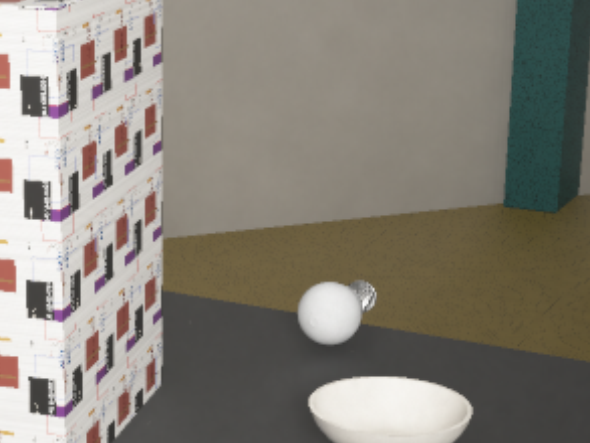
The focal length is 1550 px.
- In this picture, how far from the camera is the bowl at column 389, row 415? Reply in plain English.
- I'd say 106.7 centimeters.
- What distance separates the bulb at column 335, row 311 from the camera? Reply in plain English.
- It's 120.1 centimeters away.
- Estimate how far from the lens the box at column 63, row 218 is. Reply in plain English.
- About 90.2 centimeters from the camera.
